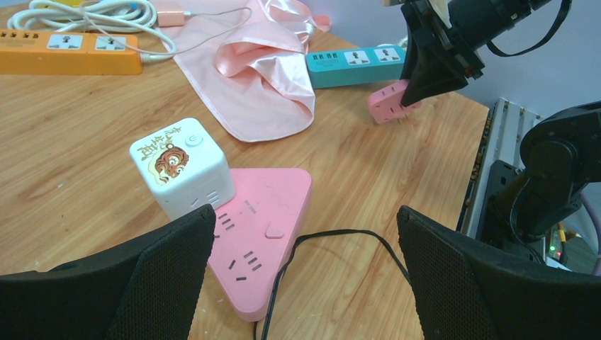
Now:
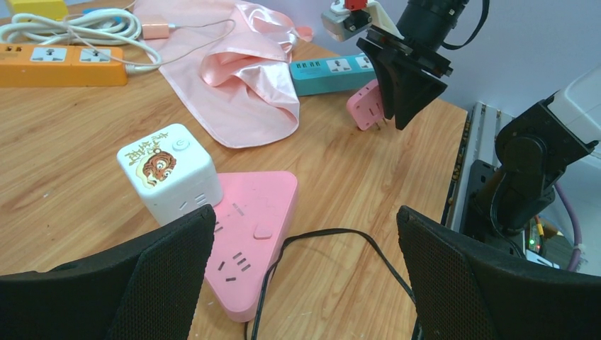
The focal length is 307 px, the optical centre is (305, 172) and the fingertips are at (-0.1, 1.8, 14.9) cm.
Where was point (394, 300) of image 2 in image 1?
[406, 305]
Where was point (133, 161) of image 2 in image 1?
[145, 156]
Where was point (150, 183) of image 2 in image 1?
[162, 179]
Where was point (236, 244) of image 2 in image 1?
[247, 243]
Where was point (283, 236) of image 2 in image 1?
[295, 235]
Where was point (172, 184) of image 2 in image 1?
[184, 181]
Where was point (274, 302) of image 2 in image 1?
[284, 302]
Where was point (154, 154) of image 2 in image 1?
[167, 149]
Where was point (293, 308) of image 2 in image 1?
[303, 309]
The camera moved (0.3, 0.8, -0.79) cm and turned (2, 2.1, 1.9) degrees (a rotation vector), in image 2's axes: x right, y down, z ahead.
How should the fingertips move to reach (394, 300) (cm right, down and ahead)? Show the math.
In image 1: (406, 305)
Lens distortion: small
With the camera's turn undone = (406, 305) rotated by (-2, -2.1, -1.9) degrees = (400, 313)
Shift in y = 313 − 300 = 13 px
Pixels from centre = 313 − 172 = 141 px
Depth = (focal length × move down − pixels from centre × move ahead) ÷ shift = (307 × 0.8 − 141 × (-0.79)) ÷ 13 = (245.6 − (-111.39)) ÷ 13 = 356.99 ÷ 13 = 27.5 cm
Right of the camera = (x − centre x) × depth ÷ focal length = (394 − 305) × 27.5 ÷ 307 = 8.0 cm
Down from the camera = (y − centre y) × depth ÷ focal length = (300 − 172) × 27.5 ÷ 307 = 11.5 cm
Offset = (right, down, depth) − fingertips = (8.0, 11.5, 27.5) − (-0.1, 1.8, 14.9) = (8.1, 9.7, 12.6) cm
Between the fingers? no
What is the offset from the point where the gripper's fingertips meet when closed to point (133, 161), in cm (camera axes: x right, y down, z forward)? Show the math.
In image 1: (145, 156)
Lens distortion: small
With the camera's turn undone = (145, 156) rotated by (-2, -2.1, -1.9) degrees = (130, 172)
Shift in y = 172 − 161 = 11 px
Pixels from centre = 172 − 172 = 0 px
Depth = (focal length × move down − pixels from centre × move ahead) ÷ shift = (307 × 0.8 − 0 × (-0.79)) ÷ 11 = (245.6 − 0) ÷ 11 = 245.6 ÷ 11 = 22.3 cm
Right of the camera ≈ -12.6 cm
Down from the camera ≈ -0.9 cm
Offset = (right, down, depth) − fingertips = (-12.6, -0.9, 22.3) − (-0.1, 1.8, 14.9) = (-12.5, -2.7, 7.4) cm
Between the fingers? no
